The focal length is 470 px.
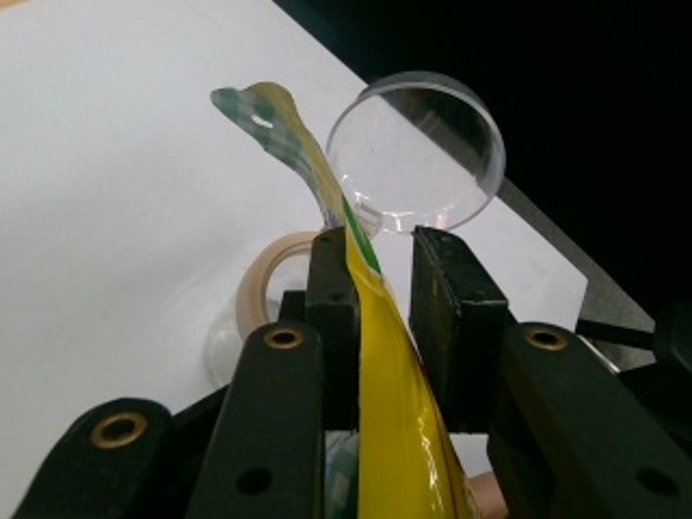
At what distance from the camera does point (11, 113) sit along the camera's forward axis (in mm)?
289

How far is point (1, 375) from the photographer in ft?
0.752

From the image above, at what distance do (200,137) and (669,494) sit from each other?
0.348 m

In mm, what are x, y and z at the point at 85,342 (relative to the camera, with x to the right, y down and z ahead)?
(-142, 45, 252)

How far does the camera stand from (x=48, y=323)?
0.249 metres

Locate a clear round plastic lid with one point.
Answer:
[418,152]

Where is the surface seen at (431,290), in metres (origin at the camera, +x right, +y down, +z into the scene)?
(0.017, 0.006, 0.092)

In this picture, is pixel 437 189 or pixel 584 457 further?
pixel 437 189

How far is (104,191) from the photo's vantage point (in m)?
0.295

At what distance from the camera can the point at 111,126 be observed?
1.038ft

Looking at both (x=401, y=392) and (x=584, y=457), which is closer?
(x=584, y=457)

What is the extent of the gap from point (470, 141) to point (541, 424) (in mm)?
165

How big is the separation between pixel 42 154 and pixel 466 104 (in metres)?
0.256

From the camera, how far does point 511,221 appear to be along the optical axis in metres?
0.464

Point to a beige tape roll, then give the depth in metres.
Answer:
(262,284), 0.212 metres

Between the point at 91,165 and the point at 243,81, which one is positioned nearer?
the point at 91,165

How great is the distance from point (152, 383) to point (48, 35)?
25.8cm

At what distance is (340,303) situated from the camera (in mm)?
81

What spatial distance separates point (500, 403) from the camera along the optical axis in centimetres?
7.6
